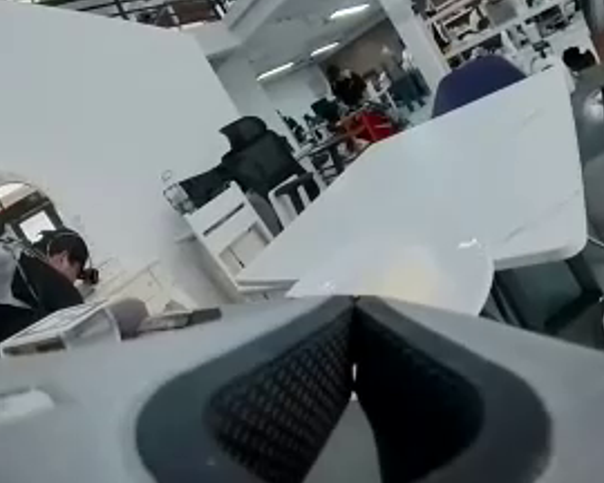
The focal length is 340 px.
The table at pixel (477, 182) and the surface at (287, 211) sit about 1.3 metres from each other.
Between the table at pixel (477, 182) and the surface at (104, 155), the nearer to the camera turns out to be the table at pixel (477, 182).
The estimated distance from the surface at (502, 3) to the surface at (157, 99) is 3.1 metres.
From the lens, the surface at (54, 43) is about 1.7 metres away.
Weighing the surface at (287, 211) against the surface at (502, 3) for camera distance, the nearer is the surface at (287, 211).
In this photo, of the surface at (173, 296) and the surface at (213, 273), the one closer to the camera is the surface at (173, 296).
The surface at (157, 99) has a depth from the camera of 2.1 metres.
